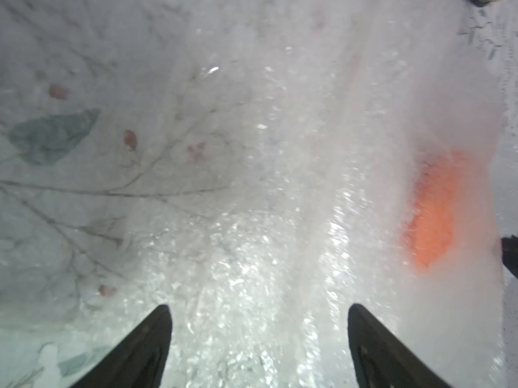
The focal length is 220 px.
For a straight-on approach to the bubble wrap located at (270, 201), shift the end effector 0.1 inches to the right and 0.6 inches up.
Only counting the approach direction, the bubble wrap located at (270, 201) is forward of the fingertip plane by 2.7 inches.
